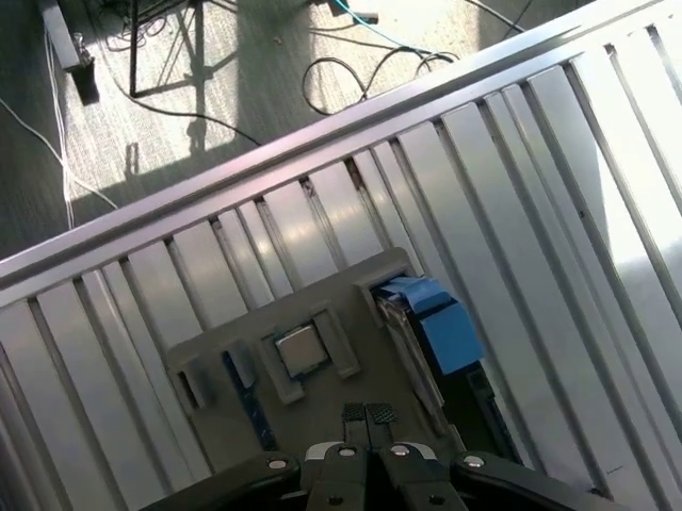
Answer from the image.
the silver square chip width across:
3.1 cm
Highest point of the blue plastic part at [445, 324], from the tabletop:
16.5 cm
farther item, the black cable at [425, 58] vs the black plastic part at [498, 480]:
the black cable
